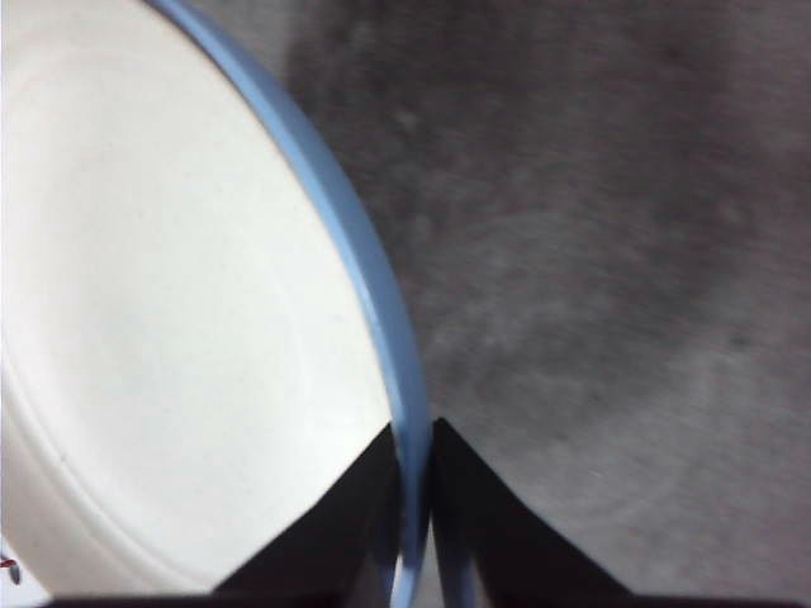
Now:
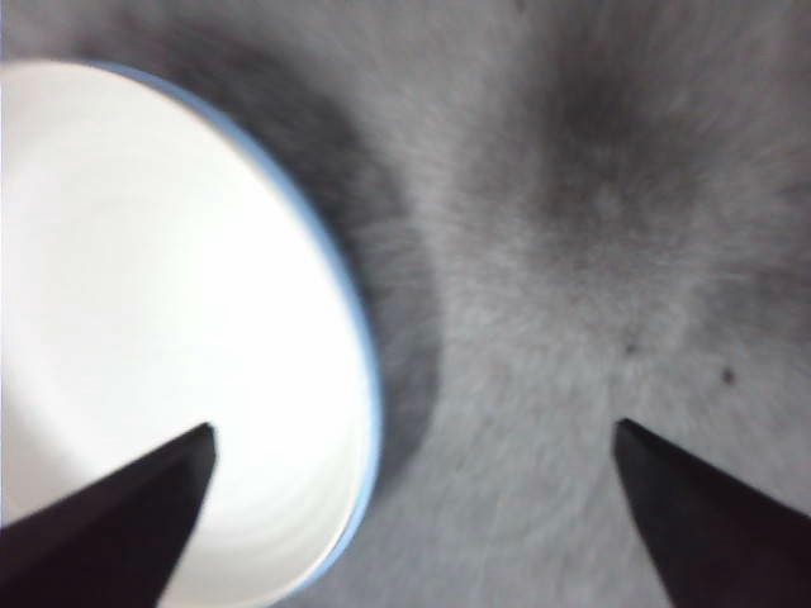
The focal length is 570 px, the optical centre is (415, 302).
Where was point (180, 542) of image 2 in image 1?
on the gripper
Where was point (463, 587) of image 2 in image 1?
hidden
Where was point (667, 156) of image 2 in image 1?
[779, 181]
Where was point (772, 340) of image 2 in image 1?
out of view
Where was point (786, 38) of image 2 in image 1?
out of view
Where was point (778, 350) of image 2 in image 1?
out of view
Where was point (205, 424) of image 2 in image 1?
on the gripper
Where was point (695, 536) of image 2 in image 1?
on the gripper
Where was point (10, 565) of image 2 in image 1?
on the gripper
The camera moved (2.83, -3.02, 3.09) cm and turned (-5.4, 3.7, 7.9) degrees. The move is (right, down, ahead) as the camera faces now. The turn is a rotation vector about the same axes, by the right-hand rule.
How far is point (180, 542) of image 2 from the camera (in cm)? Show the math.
Same point in image 1: it moves with the camera, so can't triangulate
Depth ≈ 10.8 cm
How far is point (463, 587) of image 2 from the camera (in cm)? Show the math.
Same point in image 1: hidden, so can't triangulate
Depth ≈ 20.9 cm
